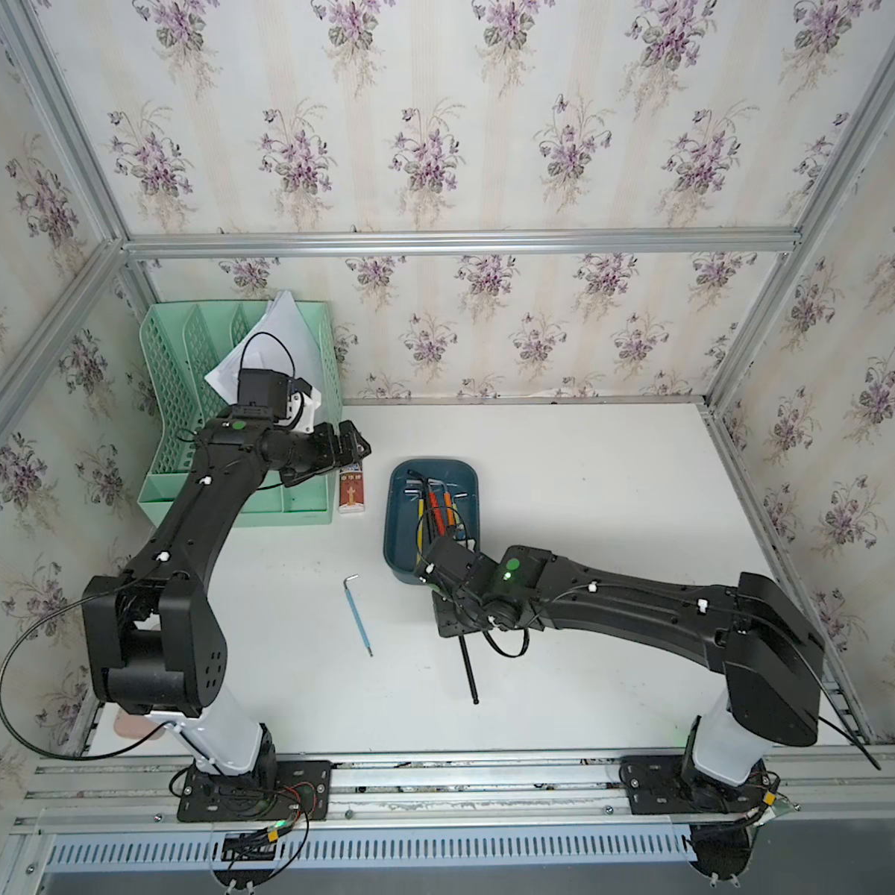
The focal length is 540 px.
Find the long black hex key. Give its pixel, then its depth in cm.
(428, 524), 101.4 cm
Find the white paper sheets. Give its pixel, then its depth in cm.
(283, 339), 76.1 cm
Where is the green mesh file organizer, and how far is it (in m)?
(182, 341), 0.975 m
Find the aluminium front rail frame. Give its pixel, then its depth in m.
(582, 793), 0.756 m
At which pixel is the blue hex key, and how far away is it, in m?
(352, 607), 0.924 m
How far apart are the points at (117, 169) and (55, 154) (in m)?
0.084
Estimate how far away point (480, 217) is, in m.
0.968
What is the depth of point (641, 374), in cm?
124.5
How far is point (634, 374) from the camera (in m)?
1.247
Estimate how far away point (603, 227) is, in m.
0.982
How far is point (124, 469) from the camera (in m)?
0.989
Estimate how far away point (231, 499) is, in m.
0.565
